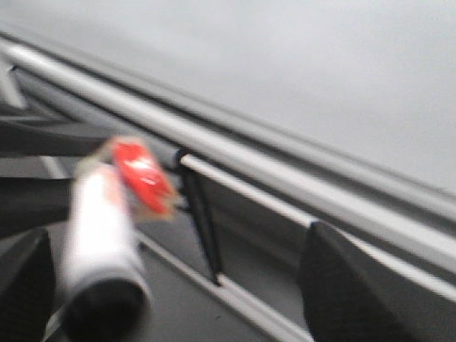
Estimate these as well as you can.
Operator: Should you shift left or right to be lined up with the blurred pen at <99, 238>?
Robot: Left
